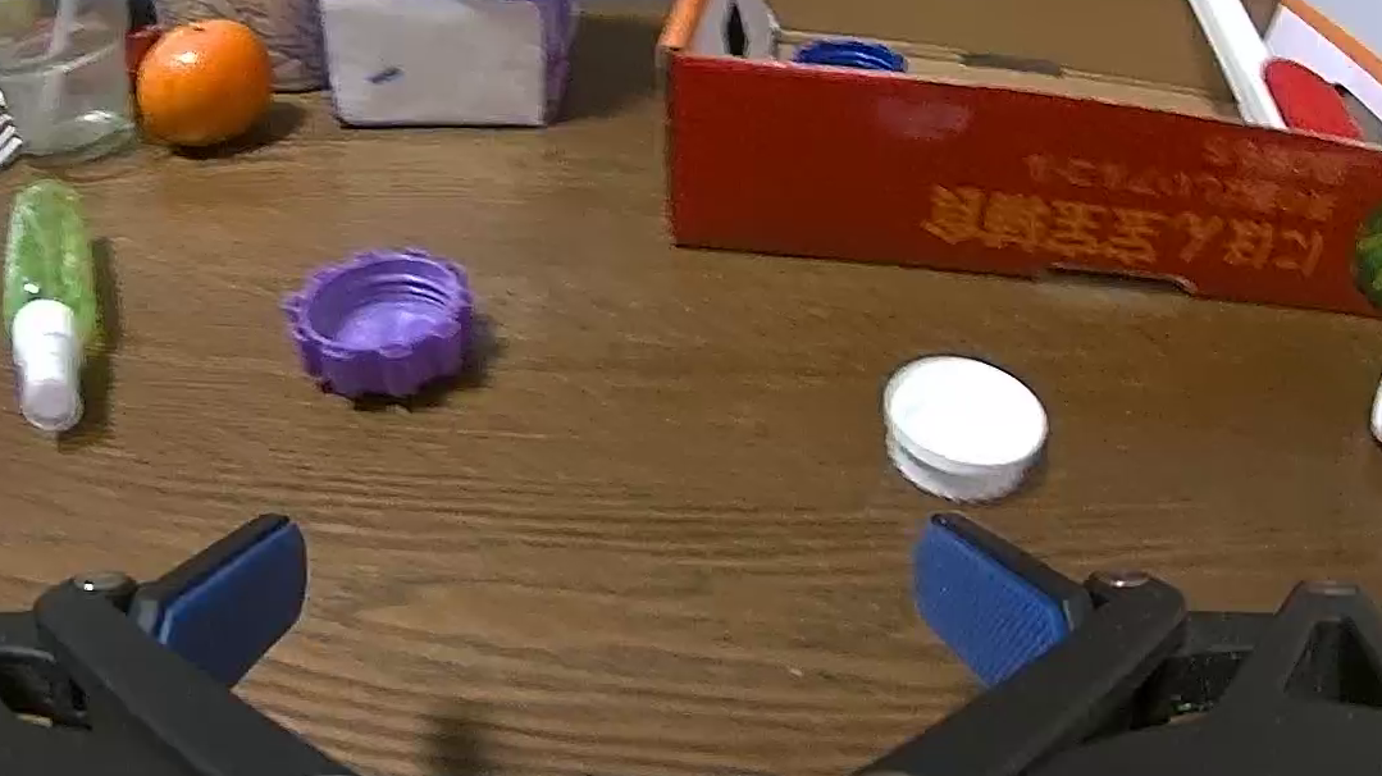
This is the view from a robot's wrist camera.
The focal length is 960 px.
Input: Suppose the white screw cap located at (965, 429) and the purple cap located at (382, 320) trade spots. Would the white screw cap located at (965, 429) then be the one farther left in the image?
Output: Yes
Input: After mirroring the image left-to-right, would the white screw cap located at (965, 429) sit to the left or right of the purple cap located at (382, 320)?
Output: Left
